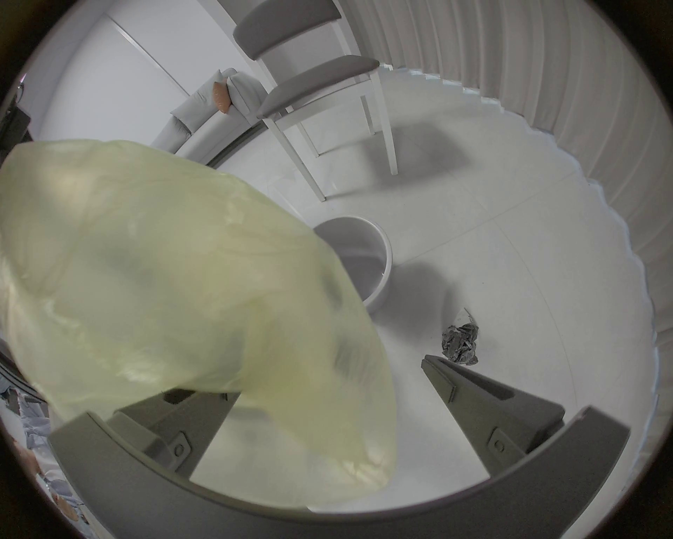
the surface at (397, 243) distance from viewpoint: 59.0 cm
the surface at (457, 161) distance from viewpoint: 60.5 cm
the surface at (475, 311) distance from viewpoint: 43.3 cm
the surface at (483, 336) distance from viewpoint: 40.3 cm
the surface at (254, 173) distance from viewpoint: 115.8 cm
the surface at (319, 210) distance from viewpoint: 77.3 cm
